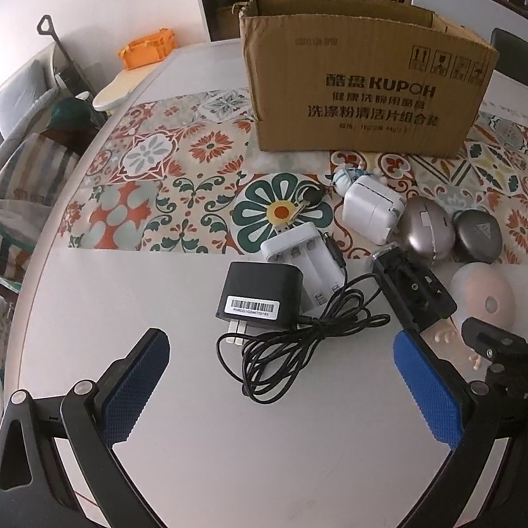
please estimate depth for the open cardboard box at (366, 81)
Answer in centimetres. 19.4
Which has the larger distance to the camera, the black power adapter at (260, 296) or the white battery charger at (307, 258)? white battery charger
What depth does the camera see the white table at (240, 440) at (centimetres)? 15.9
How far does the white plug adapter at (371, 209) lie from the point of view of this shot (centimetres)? 19.0
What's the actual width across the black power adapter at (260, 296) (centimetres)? 5.3
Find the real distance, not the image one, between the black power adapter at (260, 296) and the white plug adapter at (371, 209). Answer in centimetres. 10.0
